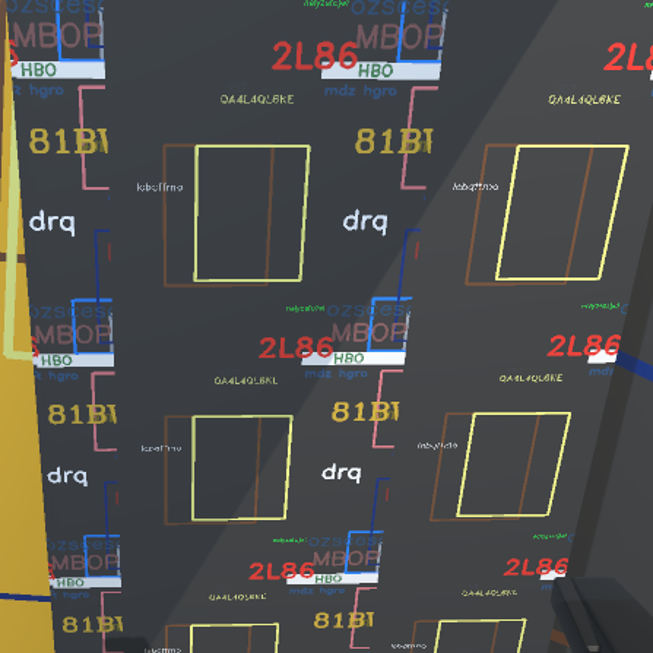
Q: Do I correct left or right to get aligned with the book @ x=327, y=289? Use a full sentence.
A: In this image, the book @ x=327, y=289 sits on the gripper's right.
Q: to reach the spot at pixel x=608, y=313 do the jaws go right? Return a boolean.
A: True
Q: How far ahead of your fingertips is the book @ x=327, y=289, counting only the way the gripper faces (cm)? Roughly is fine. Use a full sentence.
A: In the gripper's forward direction, the gap from the tips to the book @ x=327, y=289 measures 7 centimetres.
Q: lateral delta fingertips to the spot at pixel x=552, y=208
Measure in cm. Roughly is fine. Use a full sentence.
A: Lining my fingers up with the spot at pixel x=552, y=208 takes a sideways move of 7 centimetres right.
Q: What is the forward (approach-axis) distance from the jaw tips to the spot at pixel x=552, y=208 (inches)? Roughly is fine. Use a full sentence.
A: Along where the gripper points, the separation between its tips and the spot at pixel x=552, y=208 is 3 inches.
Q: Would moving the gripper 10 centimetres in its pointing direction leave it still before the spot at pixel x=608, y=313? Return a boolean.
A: False
